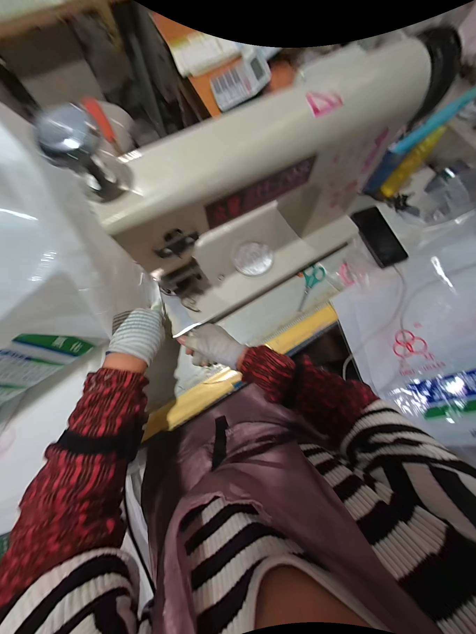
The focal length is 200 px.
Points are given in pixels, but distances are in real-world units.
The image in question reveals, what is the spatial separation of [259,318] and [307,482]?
1.032ft

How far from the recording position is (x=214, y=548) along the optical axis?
0.20 m

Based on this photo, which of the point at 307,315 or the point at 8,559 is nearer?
the point at 8,559

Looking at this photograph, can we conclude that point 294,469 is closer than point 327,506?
No

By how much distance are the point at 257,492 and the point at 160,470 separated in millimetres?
340

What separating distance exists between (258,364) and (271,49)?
915 millimetres

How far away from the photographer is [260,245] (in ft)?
1.50

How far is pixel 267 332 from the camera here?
0.47 metres

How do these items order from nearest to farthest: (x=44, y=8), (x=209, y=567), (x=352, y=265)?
(x=209, y=567) < (x=352, y=265) < (x=44, y=8)

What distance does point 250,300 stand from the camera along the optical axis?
0.47 m

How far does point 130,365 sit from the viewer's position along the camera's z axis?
11.76 inches

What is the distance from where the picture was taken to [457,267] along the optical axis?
1.638 ft

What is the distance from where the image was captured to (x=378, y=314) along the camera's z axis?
1.650 feet

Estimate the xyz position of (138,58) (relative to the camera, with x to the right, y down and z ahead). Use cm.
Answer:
(-61.6, -159.3, 123.5)

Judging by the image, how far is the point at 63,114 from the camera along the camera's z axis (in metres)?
0.17

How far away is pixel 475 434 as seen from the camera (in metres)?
0.44

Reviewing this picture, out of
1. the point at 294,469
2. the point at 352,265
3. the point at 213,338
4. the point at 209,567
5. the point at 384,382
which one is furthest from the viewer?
the point at 384,382

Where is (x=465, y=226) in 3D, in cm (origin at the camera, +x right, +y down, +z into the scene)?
(52.6, -21.0, 46.4)

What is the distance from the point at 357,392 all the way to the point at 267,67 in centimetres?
88.4

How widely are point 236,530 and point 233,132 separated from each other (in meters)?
0.43

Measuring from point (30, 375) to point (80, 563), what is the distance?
11.72 inches

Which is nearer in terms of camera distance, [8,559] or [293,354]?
[8,559]

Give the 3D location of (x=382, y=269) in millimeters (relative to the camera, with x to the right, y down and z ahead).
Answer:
(363, -120, 503)
